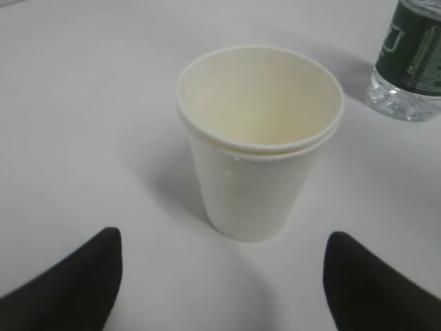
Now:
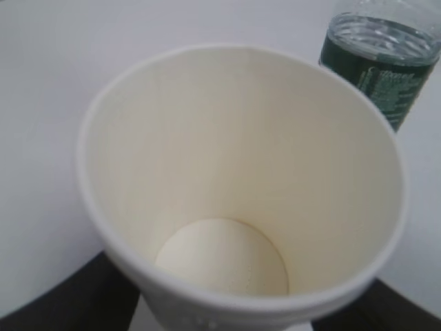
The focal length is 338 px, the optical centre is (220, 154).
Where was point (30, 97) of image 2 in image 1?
[152, 49]
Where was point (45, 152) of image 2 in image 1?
[164, 87]
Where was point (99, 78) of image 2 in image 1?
[202, 38]
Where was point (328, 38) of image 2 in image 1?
[400, 2]
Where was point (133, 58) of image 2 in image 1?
[229, 23]
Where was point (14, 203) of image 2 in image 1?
[146, 117]
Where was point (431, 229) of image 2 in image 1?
out of view
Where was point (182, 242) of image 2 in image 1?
hidden
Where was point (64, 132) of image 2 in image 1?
[177, 75]
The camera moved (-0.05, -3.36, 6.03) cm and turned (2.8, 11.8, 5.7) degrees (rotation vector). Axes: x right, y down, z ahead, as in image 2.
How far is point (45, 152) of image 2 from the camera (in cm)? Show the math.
Match in image 1: (164, 87)
Lens distortion: small
Corrected for the turn = (164, 87) rotated by (-2.8, -11.8, -5.7) degrees = (84, 110)
Shift in y = 110 − 152 = -42 px
Pixels from centre = 110 − 154 = -44 px
Depth = (focal length × move down − pixels from centre × move ahead) ÷ shift = (338 × (-3.36) − (-44) × 6.03) ÷ (-42) = (-1135.68 − (-265.32)) ÷ (-42) = -870.36 ÷ (-42) = 20.7 cm
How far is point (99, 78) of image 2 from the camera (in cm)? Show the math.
Match in image 1: (202, 38)
Lens distortion: small
Corrected for the turn = (202, 38) rotated by (-2.8, -11.8, -5.7) degrees = (120, 58)
Shift in x = 120 − 99 = 21 px
Pixels from centre = 120 − 220 = -100 px
Depth = (focal length × move right − pixels from centre × move ahead) ÷ shift = (338 × (-0.05) − (-100) × 6.03) ÷ 21 = (-16.9 − (-603)) ÷ 21 = 586.1 ÷ 21 = 27.9 cm
